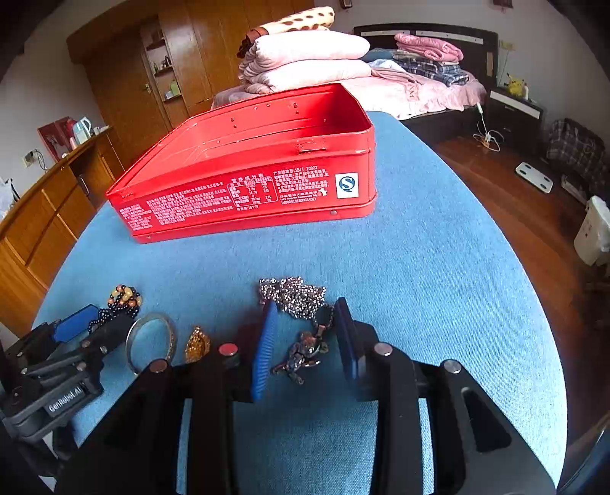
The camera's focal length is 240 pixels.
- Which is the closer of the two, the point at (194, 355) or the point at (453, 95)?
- The point at (194, 355).
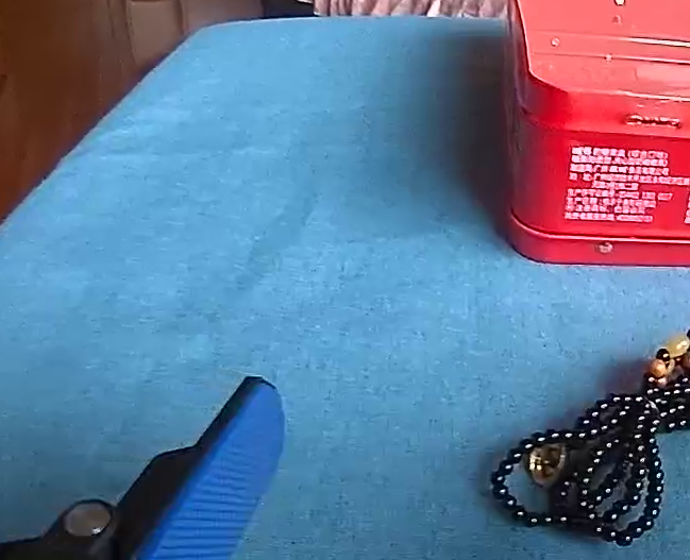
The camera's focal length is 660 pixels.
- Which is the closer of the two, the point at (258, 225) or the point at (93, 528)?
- The point at (93, 528).
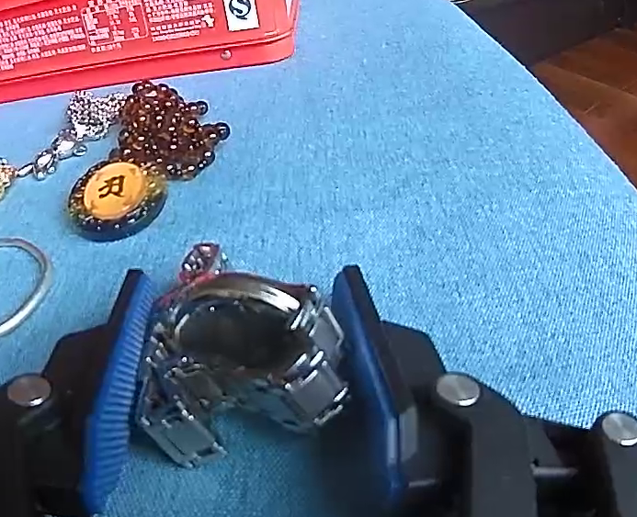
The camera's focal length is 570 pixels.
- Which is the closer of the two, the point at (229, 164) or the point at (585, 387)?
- The point at (585, 387).
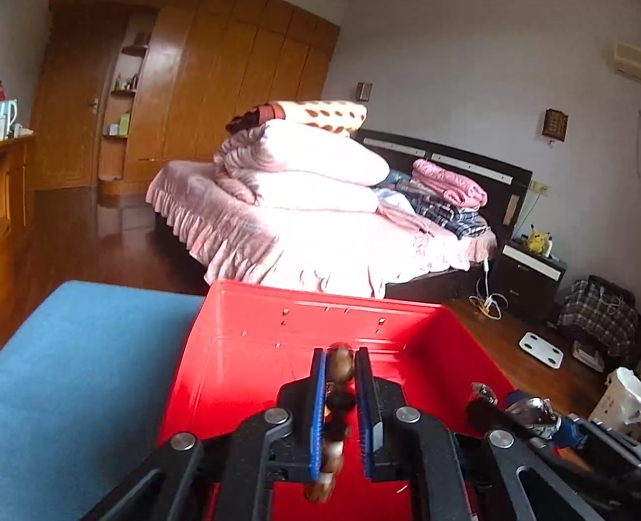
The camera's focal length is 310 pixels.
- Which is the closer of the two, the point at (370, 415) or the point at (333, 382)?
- The point at (370, 415).
